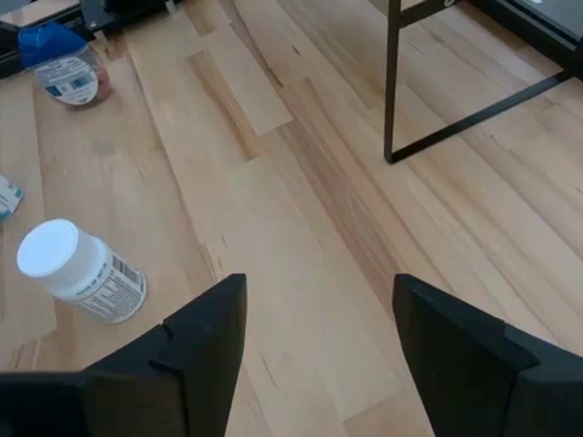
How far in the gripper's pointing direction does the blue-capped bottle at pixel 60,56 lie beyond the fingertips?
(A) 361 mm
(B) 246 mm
A

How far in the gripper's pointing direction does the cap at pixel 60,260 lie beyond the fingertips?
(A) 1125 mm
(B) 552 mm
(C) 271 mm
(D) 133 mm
D

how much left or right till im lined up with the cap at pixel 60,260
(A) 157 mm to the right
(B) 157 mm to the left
B

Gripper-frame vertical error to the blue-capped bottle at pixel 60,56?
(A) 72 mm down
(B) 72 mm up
B

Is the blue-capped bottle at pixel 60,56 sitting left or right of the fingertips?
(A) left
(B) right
A

